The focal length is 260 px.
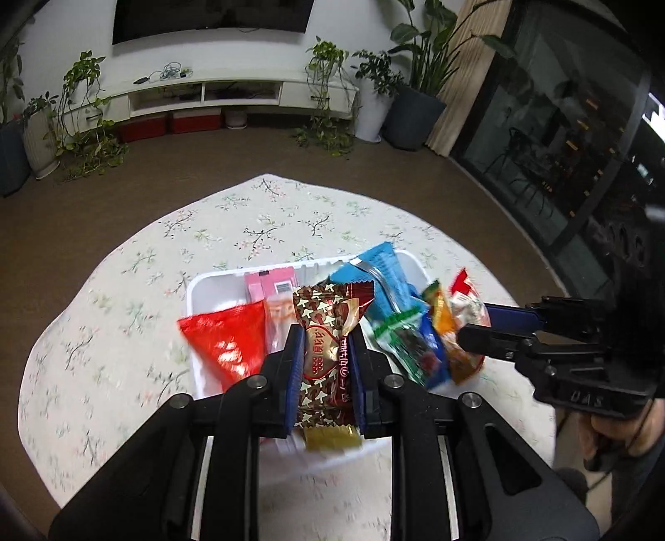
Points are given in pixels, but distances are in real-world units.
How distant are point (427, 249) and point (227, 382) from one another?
0.35 m

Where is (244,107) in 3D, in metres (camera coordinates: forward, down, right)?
(1.479, -1.113, -0.554)

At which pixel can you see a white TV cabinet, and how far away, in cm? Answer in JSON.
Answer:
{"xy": [233, 96], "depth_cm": 134.5}

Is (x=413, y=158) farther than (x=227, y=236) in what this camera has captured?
Yes

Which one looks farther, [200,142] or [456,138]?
[456,138]

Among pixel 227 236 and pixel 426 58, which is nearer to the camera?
pixel 227 236

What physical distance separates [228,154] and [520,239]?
2.28 meters

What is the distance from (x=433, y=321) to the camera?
25.8 centimetres

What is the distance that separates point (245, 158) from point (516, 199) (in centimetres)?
254.2

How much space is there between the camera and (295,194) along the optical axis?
1.294 ft

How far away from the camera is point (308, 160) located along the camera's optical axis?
1453 mm

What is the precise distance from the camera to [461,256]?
1.324 feet

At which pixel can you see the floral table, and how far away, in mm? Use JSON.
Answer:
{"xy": [125, 291], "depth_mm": 223}

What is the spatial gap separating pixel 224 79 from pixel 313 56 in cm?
70.4

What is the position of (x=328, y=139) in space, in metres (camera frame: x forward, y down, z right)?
(1.595, -0.874, 0.028)

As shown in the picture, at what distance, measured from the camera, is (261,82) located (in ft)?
4.23

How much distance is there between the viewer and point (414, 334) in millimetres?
217

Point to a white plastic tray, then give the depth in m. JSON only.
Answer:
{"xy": [198, 291], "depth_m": 0.224}

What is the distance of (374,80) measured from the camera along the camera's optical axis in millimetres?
1466

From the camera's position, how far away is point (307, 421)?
0.337 ft
